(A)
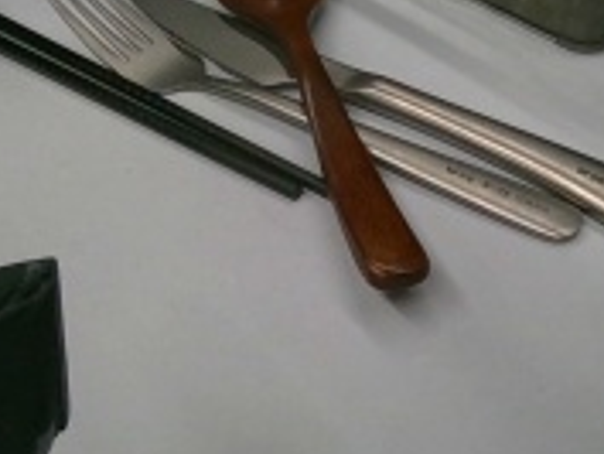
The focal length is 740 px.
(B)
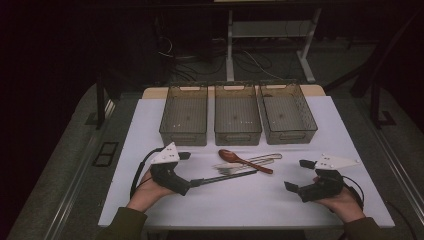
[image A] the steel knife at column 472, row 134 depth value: 20.5 centimetres.
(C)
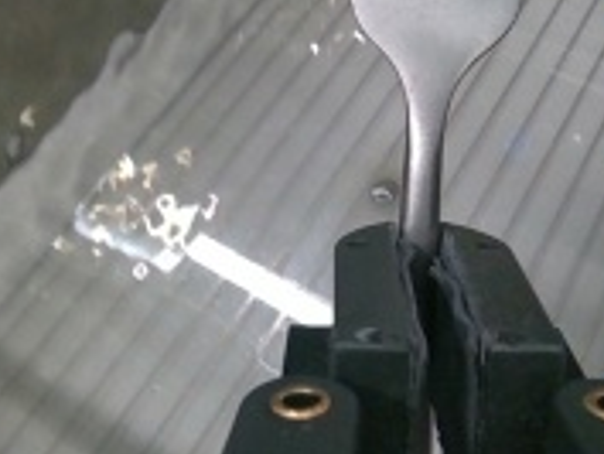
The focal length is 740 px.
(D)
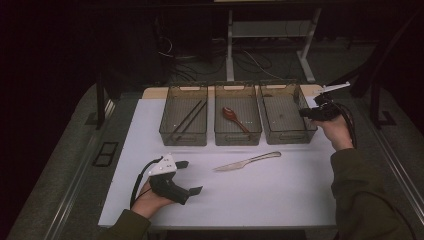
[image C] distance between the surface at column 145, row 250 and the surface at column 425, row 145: 13.6 centimetres.
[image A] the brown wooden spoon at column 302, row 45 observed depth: 23.3 centimetres.
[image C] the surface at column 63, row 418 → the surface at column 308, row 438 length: 14.3 centimetres.
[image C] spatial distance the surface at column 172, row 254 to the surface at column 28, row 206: 4.3 centimetres.
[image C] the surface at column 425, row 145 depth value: 8.6 centimetres.
